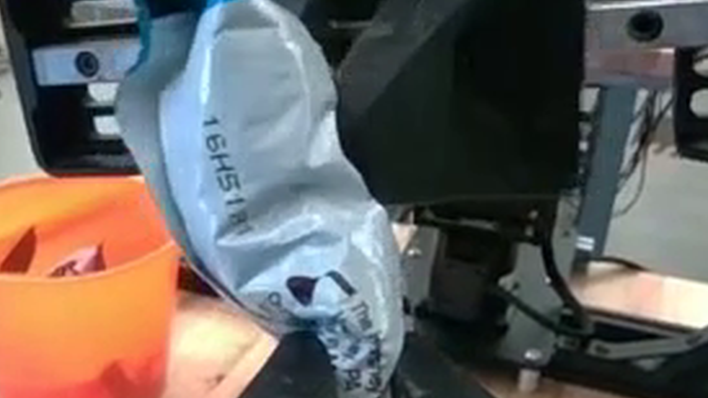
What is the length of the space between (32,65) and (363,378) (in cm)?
13.8

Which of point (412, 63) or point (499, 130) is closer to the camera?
point (412, 63)

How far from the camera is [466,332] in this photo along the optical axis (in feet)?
1.907

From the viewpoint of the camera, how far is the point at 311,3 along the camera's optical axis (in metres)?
0.156

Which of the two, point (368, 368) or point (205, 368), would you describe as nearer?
point (368, 368)

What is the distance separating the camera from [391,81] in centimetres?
11.9

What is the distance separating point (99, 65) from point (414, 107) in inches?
3.83

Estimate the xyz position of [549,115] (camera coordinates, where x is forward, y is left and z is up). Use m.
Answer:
(0.163, -0.036, 0.016)

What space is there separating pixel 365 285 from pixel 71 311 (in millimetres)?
371

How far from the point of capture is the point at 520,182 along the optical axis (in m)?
0.166

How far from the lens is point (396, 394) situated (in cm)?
8.9

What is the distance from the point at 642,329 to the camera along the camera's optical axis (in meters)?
0.598

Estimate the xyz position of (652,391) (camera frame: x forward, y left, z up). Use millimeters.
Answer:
(553, -190, -125)

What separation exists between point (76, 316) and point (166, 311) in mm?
68

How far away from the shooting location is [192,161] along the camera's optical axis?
10.5cm

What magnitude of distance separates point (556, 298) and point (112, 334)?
0.319 metres

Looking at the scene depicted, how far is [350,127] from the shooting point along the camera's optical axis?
4.43 inches

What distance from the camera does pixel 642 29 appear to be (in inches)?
6.75

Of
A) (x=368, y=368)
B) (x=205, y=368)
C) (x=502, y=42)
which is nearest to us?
(x=368, y=368)

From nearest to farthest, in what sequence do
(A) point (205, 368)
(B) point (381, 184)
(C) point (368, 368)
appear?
(C) point (368, 368), (B) point (381, 184), (A) point (205, 368)

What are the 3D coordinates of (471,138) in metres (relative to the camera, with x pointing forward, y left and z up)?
(0.154, -0.021, 0.011)

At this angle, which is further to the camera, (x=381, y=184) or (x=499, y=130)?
(x=499, y=130)
